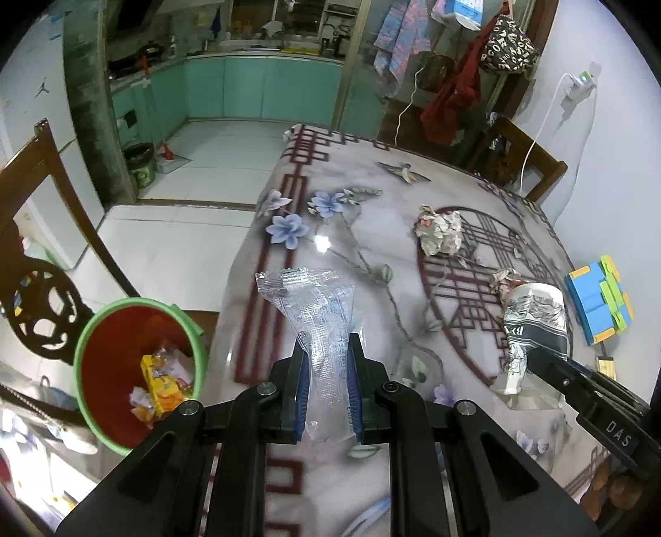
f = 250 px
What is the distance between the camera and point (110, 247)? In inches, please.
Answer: Around 43in.
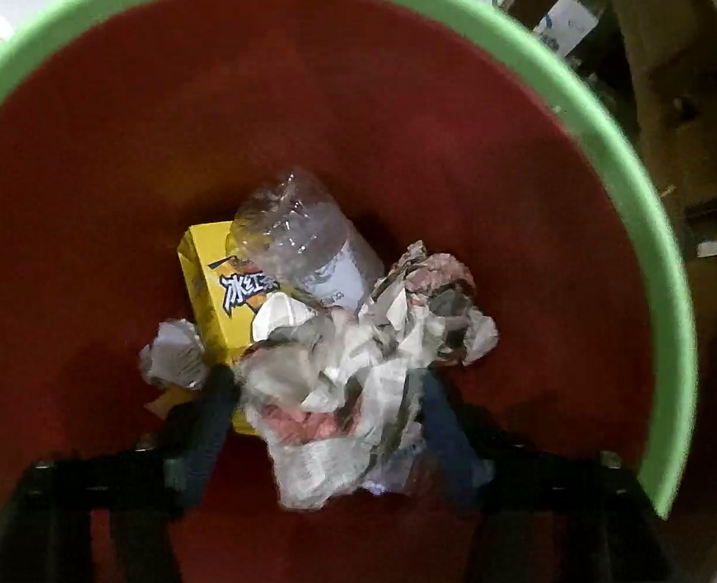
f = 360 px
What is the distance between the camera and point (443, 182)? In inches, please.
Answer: Around 6in.
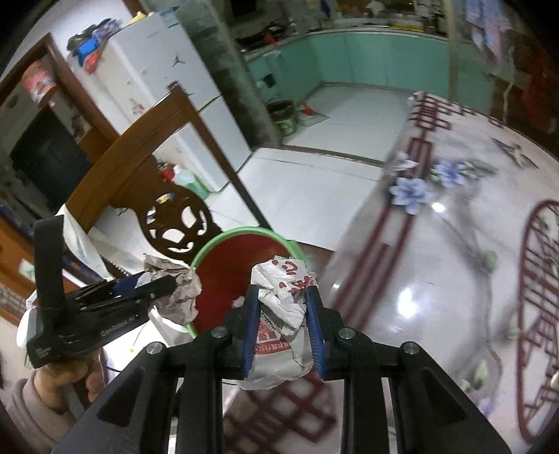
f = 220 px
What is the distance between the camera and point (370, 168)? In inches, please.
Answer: Around 50in.
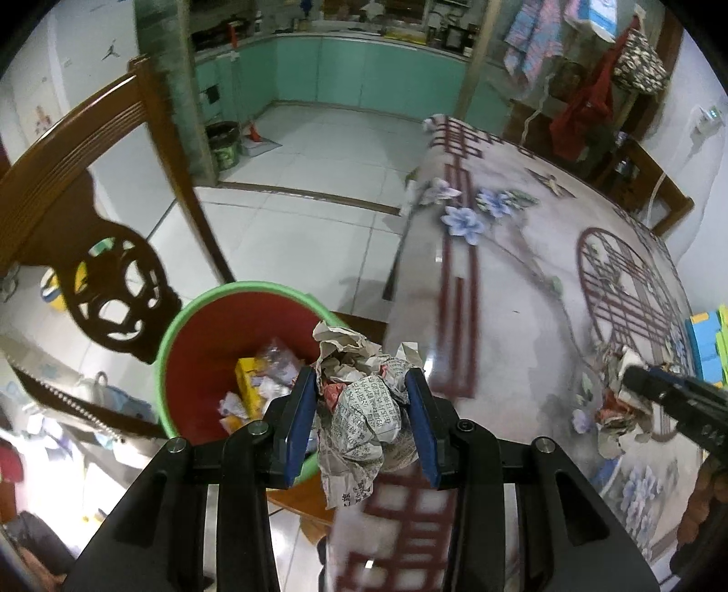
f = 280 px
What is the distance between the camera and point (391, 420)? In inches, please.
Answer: Around 4in.
